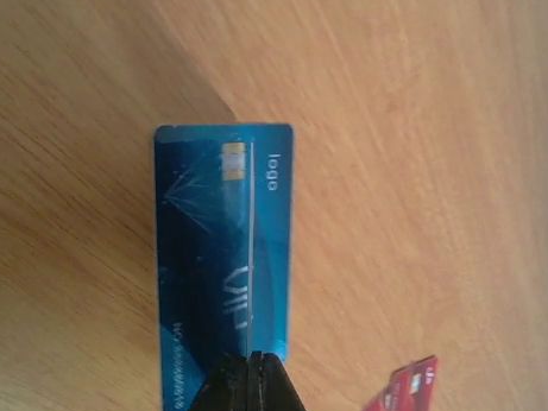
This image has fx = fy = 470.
The estimated depth of point (x=401, y=151) from the camera is 8.2 inches.
Point (x=158, y=40) lies at roughly 4.4 inches from the camera.
Relative to the camera, point (x=96, y=251) sits at a depth of 4.2 inches.
From where the picture was taken, point (x=230, y=36) is about 5.1 inches away.
Of point (x=202, y=150) and point (x=277, y=155), the one with the larger depth is point (x=277, y=155).
The estimated distance from point (x=277, y=155) to point (x=230, y=36) is 1.4 inches.
